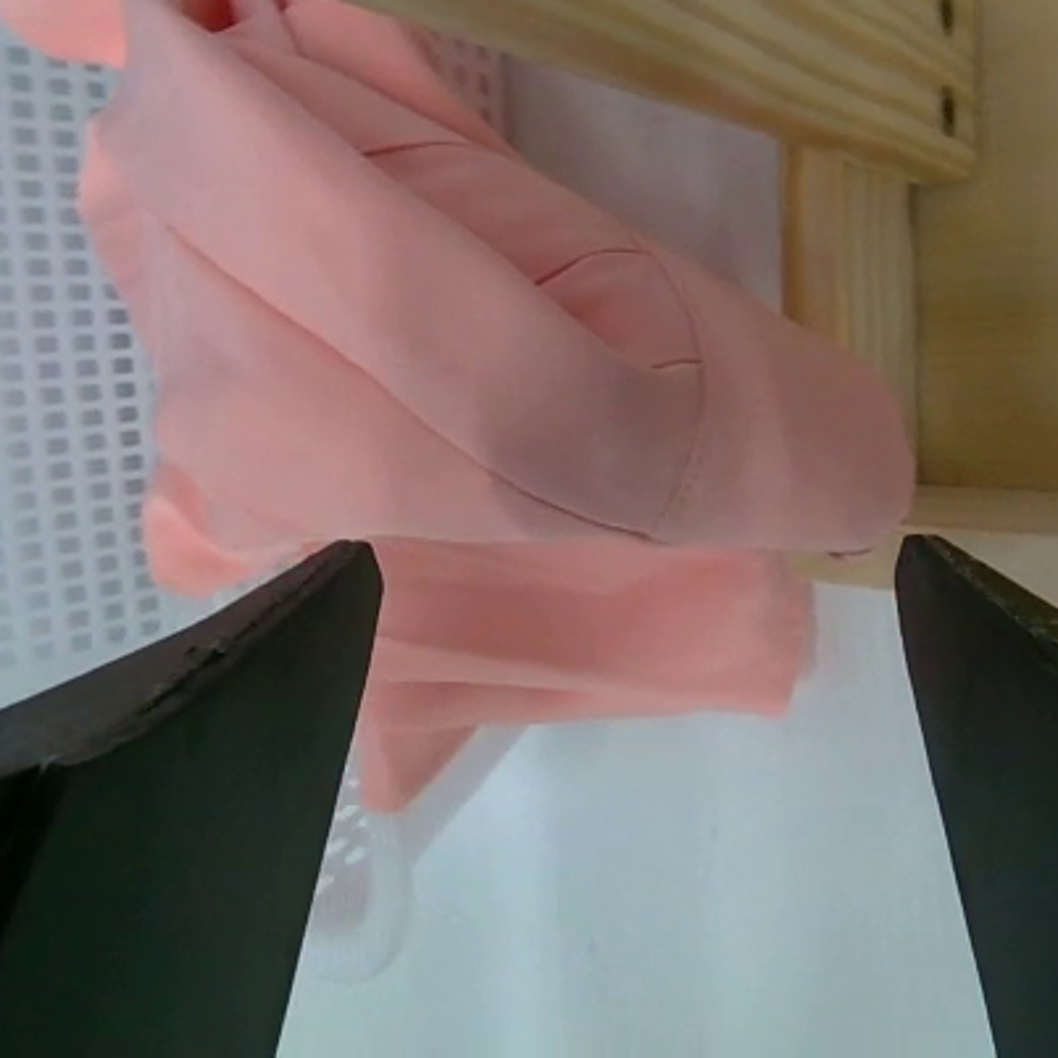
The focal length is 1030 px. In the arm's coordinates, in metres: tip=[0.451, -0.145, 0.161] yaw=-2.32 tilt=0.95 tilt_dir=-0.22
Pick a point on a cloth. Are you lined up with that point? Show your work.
Cloth: at (419, 359)
Spot straight below the gripper: (747, 505)
Offset right in the image ~ -0.054 m
Offset up in the image ~ 0.025 m
Image right, in the arm's axes = (cos(yaw), sin(yaw)) = (cos(-2.32), sin(-2.32)) = (-0.681, -0.732)
Image up, in the arm's axes = (-sin(yaw), cos(yaw)) = (0.732, -0.681)
Move = offset right * image right + offset up * image up = -0.054 * (-0.681, -0.732) + 0.025 * (0.732, -0.681) = (0.055, 0.023) m
Target = tip + move = (0.451, -0.145) + (0.055, 0.023) = (0.506, -0.122) m
Length of the move = sqrt(0.055**2 + 0.023**2) = 0.060 m
Lined up (within 0.02 m)? 0.060 >= 0.02, so no
